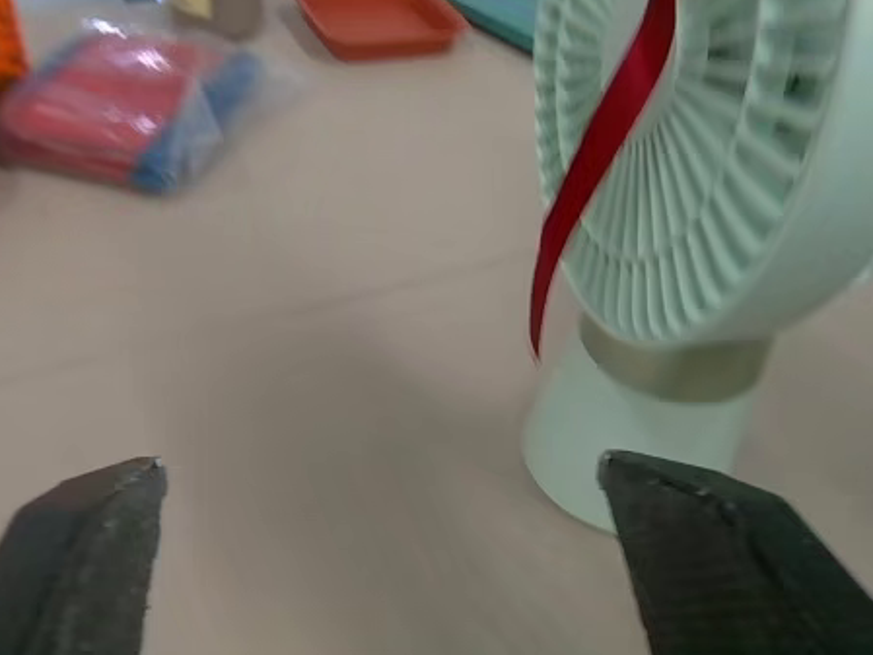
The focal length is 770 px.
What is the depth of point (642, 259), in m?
0.20
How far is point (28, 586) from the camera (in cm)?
6.4
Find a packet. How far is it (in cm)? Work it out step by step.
Pixel: (125, 107)
Opposite edges: (23, 80), (238, 127)
Span in the image = √((238 − 23)² + (127 − 80)²) = 220 px
Physical span ≈ 13.7 cm
Distance = focal length × physical span / span in the image = 770 × 13.7 / 220 = 48.0 cm
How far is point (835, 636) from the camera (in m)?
0.06
